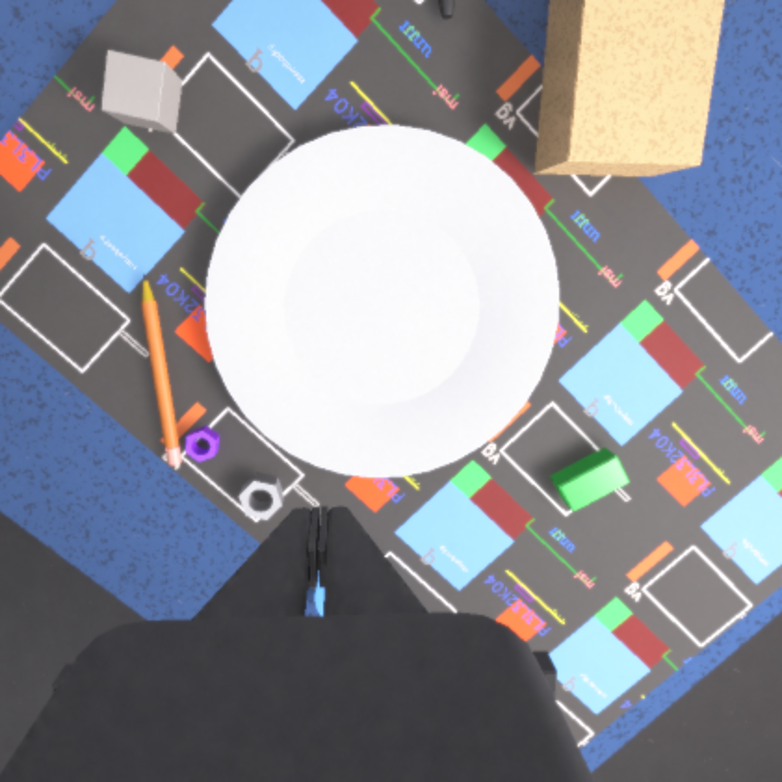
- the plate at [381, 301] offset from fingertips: Right 33 millimeters / up 64 millimeters / forward 155 millimeters
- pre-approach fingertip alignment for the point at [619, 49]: Right 151 millimeters / up 199 millimeters
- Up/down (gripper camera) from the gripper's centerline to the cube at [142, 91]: Up
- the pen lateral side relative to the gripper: Left
